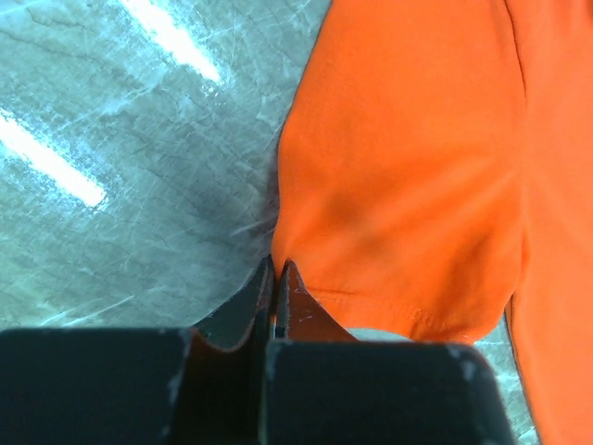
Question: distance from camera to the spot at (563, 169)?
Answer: approx. 0.212 m

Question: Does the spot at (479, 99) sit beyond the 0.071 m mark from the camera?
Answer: yes

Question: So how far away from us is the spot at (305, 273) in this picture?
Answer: approx. 0.174 m

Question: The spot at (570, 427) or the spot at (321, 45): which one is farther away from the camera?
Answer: the spot at (570, 427)

